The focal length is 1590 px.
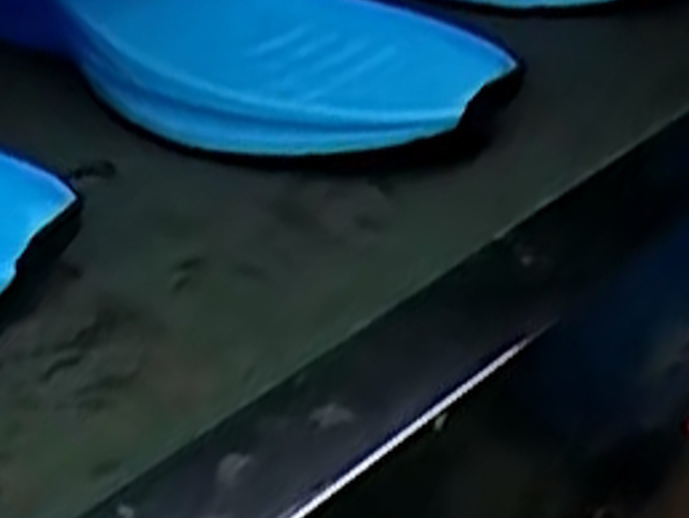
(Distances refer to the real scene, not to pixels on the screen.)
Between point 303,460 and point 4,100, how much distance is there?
0.804ft

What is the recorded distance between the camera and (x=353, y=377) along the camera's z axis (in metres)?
0.417

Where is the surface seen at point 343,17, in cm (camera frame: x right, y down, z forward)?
(0.0, -8.7, 58.4)

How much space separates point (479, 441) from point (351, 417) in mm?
693

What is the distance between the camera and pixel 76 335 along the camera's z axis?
441 millimetres

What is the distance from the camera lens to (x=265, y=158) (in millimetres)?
522

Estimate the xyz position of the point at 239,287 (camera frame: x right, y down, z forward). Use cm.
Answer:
(-3.1, 0.8, 46.5)

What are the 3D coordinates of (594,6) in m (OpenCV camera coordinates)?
(0.100, -0.101, 0.640)

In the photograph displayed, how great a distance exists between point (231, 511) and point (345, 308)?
109mm

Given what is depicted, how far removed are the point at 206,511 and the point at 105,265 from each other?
126 millimetres

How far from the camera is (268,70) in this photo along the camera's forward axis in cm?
57.0

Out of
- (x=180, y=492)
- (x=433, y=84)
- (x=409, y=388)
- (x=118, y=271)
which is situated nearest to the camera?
(x=180, y=492)

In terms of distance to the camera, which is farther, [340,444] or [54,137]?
[54,137]

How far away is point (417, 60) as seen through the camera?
1.799ft

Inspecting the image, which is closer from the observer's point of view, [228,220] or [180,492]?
[180,492]

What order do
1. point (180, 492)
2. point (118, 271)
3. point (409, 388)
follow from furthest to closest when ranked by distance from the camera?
point (118, 271)
point (409, 388)
point (180, 492)

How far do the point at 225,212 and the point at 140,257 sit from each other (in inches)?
1.45

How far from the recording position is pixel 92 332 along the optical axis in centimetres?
44.1

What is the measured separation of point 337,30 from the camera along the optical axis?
58.1cm

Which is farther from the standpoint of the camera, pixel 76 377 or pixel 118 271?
pixel 118 271

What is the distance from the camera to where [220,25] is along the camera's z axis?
22.99 inches

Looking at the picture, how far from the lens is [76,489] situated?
0.376m

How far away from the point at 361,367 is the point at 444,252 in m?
0.079
